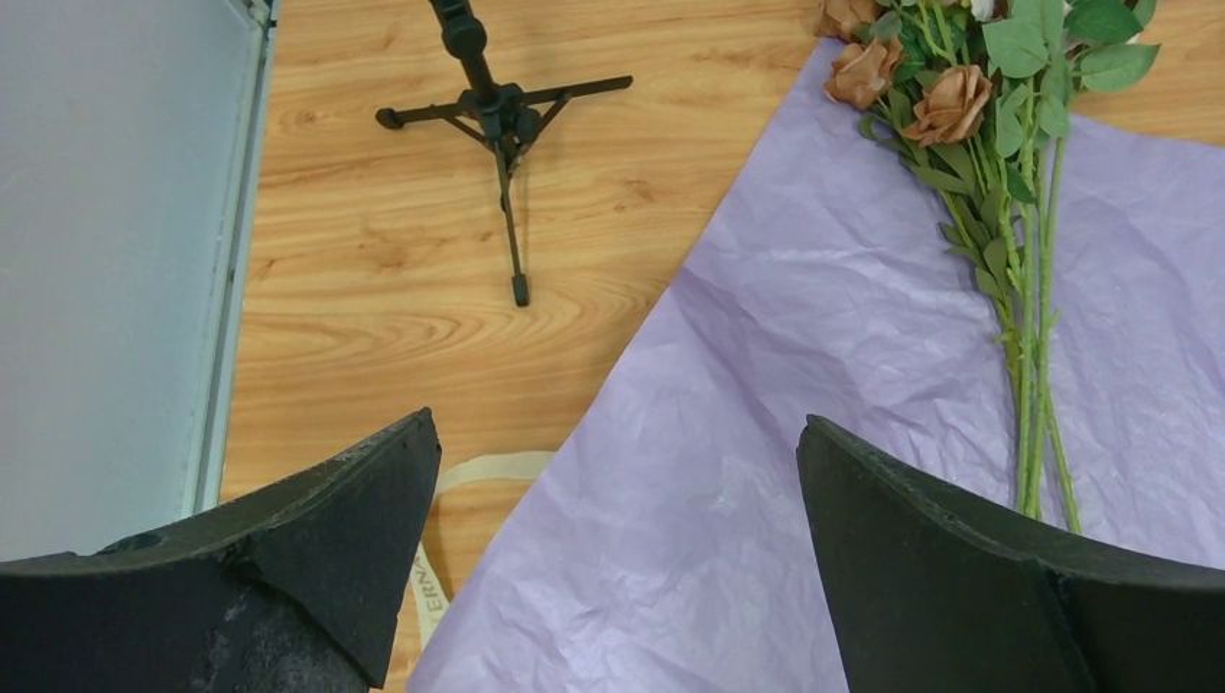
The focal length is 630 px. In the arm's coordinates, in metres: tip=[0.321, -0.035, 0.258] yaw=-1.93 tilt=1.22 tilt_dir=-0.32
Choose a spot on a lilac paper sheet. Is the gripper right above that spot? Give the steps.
Lilac paper sheet: pixel (645, 588)
Going straight down, the gripper lands at: (651, 500)
Gap right in the picture ~ -0.003 m
Gap up in the picture ~ -0.043 m
Picture right, in the arm's axes = (cos(yaw), sin(yaw)) = (cos(-1.93), sin(-1.93)) = (-0.352, -0.936)
Picture up, in the arm's axes = (-sin(yaw), cos(yaw)) = (0.936, -0.352)
Move = gap right * picture right + gap up * picture up = -0.003 * (-0.352, -0.936) + (-0.043) * (0.936, -0.352) = (-0.039, 0.018) m
Target = tip + move = (0.321, -0.035) + (-0.039, 0.018) = (0.282, -0.017) m
Distance to move = sqrt((-0.039)**2 + 0.018**2) = 0.043 m
Lined up (within 0.02 m)? 0.043 >= 0.02, so no
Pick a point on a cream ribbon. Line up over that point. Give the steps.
Cream ribbon: pixel (520, 465)
Going straight down, the gripper lands at: (651, 500)
Gap right in the picture ~ -0.084 m
Gap up in the picture ~ 0.027 m
Picture right, in the arm's axes = (cos(yaw), sin(yaw)) = (cos(-1.93), sin(-1.93)) = (-0.352, -0.936)
Picture up, in the arm's axes = (-sin(yaw), cos(yaw)) = (0.936, -0.352)
Move = gap right * picture right + gap up * picture up = -0.084 * (-0.352, -0.936) + 0.027 * (0.936, -0.352) = (0.055, 0.069) m
Target = tip + move = (0.321, -0.035) + (0.055, 0.069) = (0.376, 0.034) m
Distance to move = sqrt(0.055**2 + 0.069**2) = 0.088 m
Lined up to begin with (within 0.02 m)? 0.088 >= 0.02, so no
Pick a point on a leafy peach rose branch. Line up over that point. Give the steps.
Leafy peach rose branch: pixel (962, 72)
Going straight down, the gripper lands at: (651, 500)
Gap right in the picture ~ 0.190 m
Gap up in the picture ~ 0.249 m
Picture right, in the arm's axes = (cos(yaw), sin(yaw)) = (cos(-1.93), sin(-1.93)) = (-0.352, -0.936)
Picture up, in the arm's axes = (-sin(yaw), cos(yaw)) = (0.936, -0.352)
Move = gap right * picture right + gap up * picture up = 0.190 * (-0.352, -0.936) + 0.249 * (0.936, -0.352) = (0.166, -0.265) m
Target = tip + move = (0.321, -0.035) + (0.166, -0.265) = (0.487, -0.300) m
Distance to move = sqrt(0.166**2 + (-0.265)**2) = 0.313 m
Lined up to begin with (within 0.02 m)? 0.313 >= 0.02, so no
